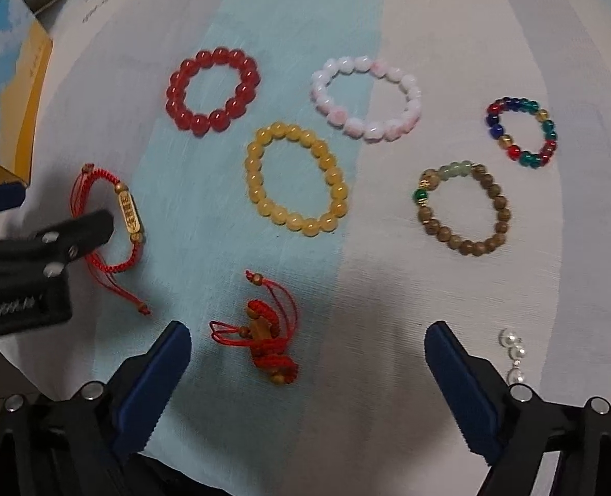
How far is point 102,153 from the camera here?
0.195 metres

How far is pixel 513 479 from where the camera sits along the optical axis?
42 millimetres

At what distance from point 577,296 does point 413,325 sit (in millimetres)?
128

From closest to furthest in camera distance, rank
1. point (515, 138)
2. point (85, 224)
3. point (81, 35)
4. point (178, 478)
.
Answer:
point (85, 224) → point (178, 478) → point (515, 138) → point (81, 35)

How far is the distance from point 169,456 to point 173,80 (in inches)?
10.19

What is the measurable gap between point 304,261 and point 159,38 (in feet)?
0.784

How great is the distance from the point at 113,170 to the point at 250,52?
5.23 inches

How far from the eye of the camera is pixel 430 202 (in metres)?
0.175

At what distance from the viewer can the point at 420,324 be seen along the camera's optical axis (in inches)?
6.43

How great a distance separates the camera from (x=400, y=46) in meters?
0.201

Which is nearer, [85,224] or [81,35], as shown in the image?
[85,224]

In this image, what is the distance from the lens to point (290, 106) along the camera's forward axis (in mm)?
192

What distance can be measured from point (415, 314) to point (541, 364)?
98 millimetres

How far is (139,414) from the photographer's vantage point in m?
0.070

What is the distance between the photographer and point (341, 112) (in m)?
0.179

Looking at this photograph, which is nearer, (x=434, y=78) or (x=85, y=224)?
(x=85, y=224)

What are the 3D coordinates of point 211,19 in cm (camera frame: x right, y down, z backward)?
(-8.4, -20.0, -21.9)

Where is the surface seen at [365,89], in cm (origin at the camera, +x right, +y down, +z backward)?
(3.9, -10.5, -19.0)

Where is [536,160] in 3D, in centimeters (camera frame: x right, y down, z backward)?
(16.0, -6.0, -17.2)

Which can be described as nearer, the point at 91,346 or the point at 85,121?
the point at 91,346

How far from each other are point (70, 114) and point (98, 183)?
9.4cm

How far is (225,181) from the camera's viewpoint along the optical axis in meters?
0.186

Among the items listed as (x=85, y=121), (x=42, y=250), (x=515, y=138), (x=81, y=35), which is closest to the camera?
(x=42, y=250)
